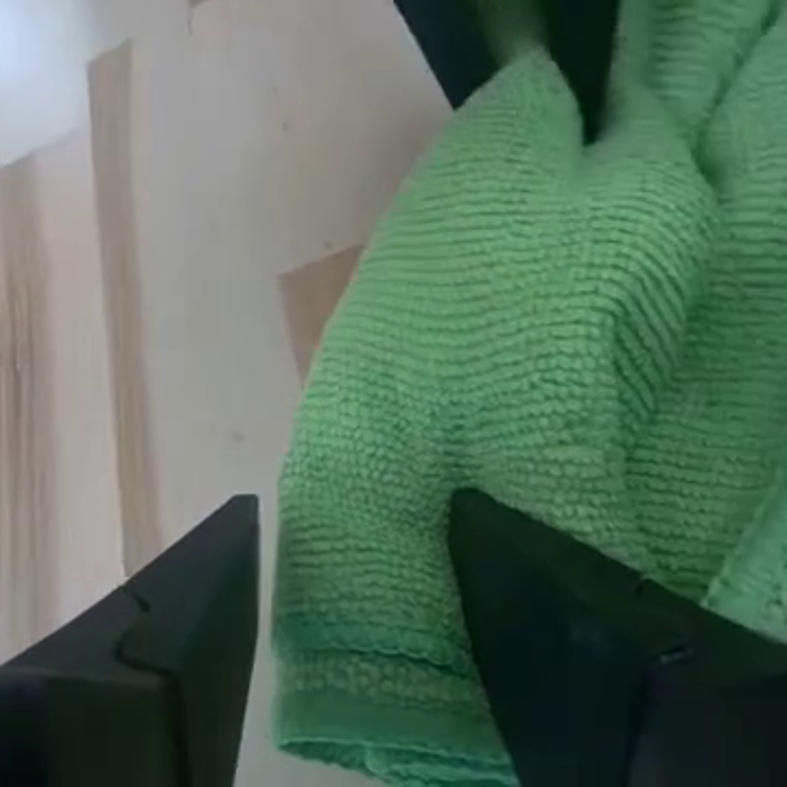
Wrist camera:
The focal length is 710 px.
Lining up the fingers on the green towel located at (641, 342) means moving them 43 millimetres right and 25 millimetres up.
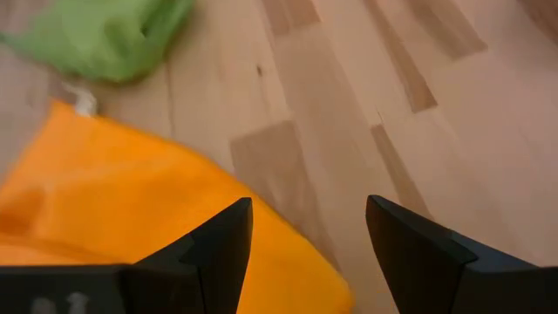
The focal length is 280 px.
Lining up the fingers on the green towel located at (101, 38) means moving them 162 millimetres left and 71 millimetres up.
